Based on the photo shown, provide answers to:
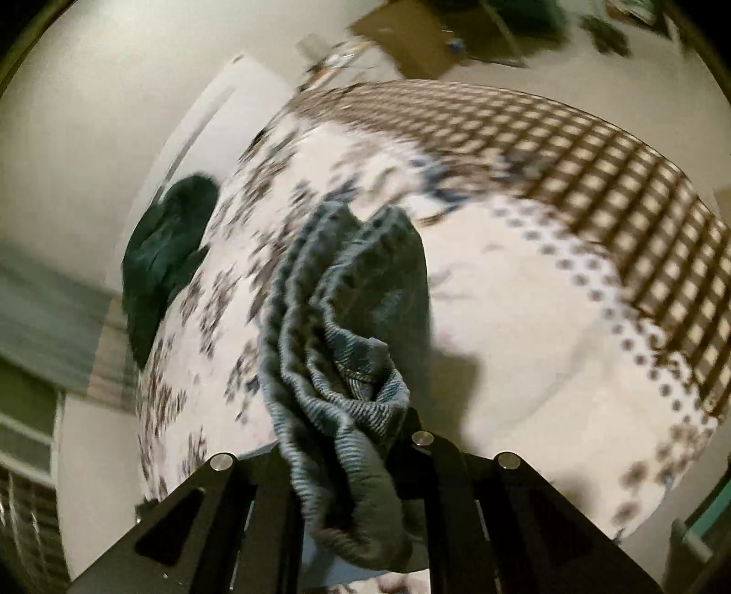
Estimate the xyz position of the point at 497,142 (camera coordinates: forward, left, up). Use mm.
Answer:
(278, -165, 208)

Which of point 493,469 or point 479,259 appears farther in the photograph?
point 479,259

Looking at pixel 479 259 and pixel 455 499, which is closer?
pixel 455 499

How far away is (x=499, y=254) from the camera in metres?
0.235

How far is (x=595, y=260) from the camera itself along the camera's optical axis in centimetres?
17.7

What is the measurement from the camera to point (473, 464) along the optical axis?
7.0 centimetres

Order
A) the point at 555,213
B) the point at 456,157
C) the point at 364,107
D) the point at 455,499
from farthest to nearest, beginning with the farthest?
1. the point at 364,107
2. the point at 456,157
3. the point at 555,213
4. the point at 455,499

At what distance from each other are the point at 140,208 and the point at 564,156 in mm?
1911

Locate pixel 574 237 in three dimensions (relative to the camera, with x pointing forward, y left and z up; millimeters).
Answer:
(193, -188, 64)

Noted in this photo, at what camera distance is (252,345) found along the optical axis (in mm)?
442

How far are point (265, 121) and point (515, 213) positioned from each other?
156.5cm

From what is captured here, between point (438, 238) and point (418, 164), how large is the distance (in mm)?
138

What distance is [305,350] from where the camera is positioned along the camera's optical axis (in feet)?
0.283

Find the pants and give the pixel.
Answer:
(339, 329)

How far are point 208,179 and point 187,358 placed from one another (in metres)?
1.093

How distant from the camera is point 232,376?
0.457m

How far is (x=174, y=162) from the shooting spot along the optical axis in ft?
3.793

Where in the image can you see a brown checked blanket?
[593,168]

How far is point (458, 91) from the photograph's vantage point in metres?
0.361

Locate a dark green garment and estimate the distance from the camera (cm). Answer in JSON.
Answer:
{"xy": [168, 247], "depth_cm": 93.1}
